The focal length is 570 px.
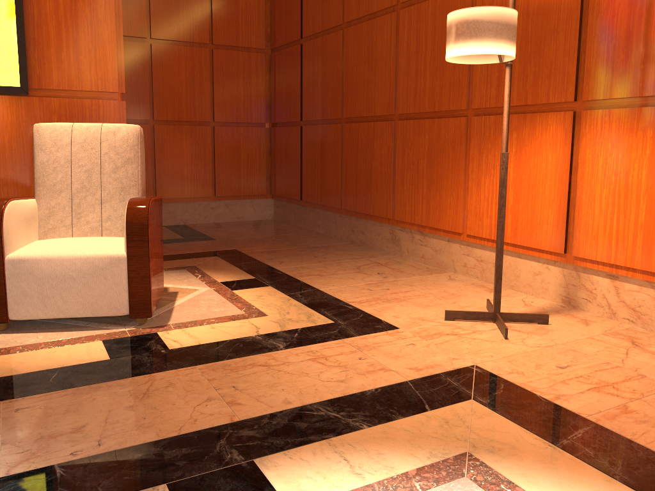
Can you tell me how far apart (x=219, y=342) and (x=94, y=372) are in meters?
0.52

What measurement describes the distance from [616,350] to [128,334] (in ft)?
7.06

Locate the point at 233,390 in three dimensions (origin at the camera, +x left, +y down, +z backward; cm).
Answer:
(33, 59, -199)

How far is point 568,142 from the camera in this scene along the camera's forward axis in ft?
9.71

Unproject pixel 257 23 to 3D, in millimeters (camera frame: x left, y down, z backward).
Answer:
(758, -2159, -6130)

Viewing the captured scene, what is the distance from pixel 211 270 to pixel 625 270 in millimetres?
2510

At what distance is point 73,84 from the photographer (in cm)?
338

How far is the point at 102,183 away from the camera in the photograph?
9.73ft

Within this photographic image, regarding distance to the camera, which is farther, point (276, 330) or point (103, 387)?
point (276, 330)

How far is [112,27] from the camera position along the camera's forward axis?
3.44 m

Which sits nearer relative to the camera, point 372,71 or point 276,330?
point 276,330

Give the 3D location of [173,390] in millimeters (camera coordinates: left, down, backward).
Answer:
(540, 591, -1990)

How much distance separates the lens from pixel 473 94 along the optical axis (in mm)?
3547

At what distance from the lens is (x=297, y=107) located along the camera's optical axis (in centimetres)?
573

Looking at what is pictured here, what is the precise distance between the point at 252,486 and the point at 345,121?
152 inches

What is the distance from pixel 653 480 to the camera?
4.86ft

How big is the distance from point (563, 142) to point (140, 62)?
4215 mm

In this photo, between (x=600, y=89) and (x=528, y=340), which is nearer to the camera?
(x=528, y=340)

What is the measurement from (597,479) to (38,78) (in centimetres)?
335

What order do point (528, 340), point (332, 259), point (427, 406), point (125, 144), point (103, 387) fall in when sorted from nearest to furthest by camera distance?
point (427, 406), point (103, 387), point (528, 340), point (125, 144), point (332, 259)

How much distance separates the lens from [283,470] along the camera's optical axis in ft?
4.95

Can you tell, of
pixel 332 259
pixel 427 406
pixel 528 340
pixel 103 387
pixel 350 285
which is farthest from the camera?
pixel 332 259

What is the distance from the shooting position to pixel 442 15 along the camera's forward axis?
148 inches
